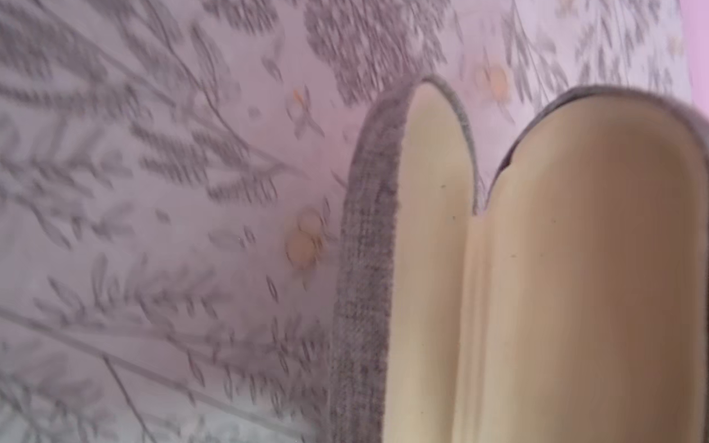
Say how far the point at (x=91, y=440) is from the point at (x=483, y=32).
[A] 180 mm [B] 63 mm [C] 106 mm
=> A
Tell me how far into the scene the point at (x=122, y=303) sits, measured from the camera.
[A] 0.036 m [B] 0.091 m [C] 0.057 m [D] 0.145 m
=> B
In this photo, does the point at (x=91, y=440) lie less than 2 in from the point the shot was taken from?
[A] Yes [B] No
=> B
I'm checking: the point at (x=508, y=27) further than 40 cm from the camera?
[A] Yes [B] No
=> B
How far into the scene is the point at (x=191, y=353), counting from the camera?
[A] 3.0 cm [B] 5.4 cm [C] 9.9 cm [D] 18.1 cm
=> C
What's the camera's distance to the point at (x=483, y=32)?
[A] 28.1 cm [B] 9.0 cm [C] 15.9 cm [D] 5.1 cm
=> C
